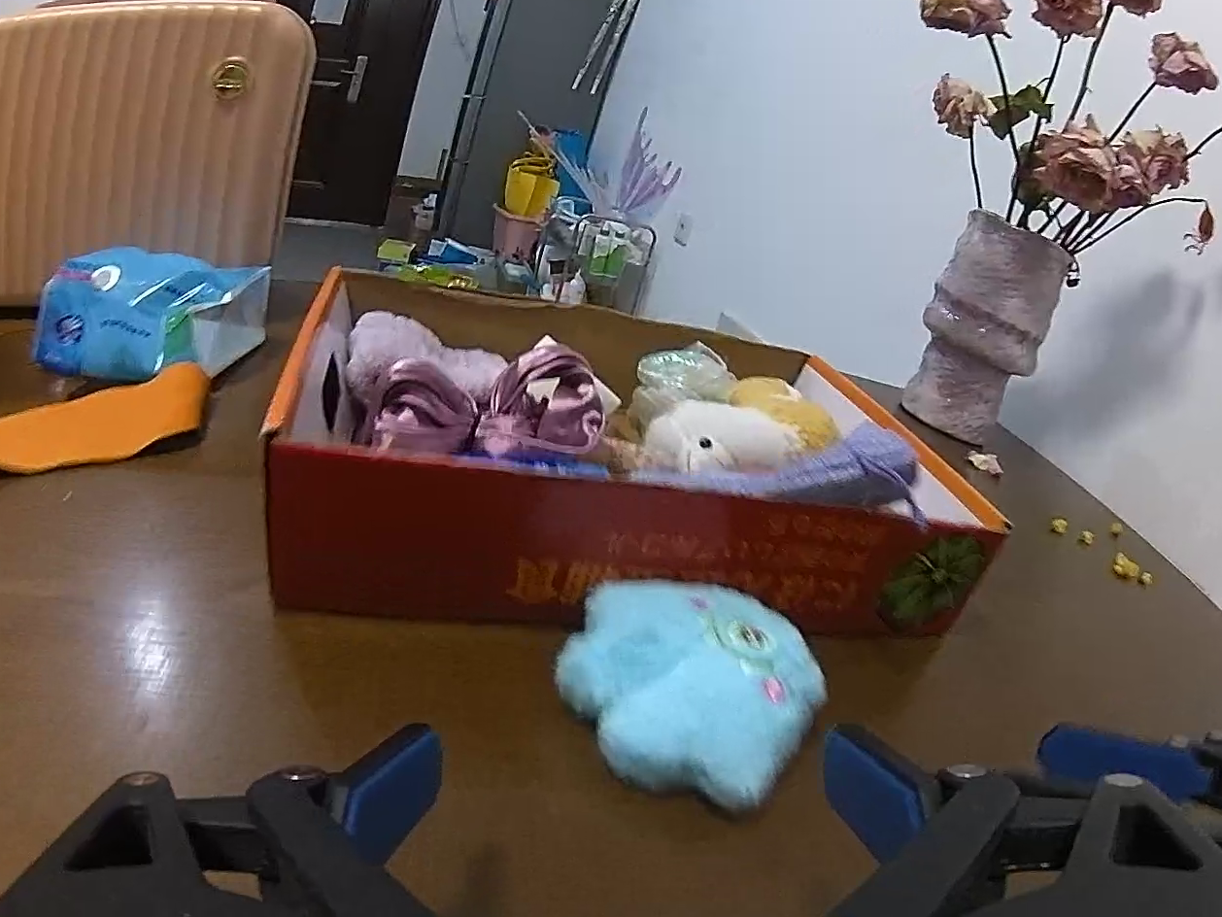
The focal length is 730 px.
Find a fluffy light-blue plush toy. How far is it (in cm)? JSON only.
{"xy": [691, 691], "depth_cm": 22.7}
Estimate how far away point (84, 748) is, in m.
0.165
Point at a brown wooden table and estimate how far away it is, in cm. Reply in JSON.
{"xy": [104, 608], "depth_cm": 21.0}
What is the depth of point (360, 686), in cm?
22.7
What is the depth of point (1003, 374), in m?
0.681
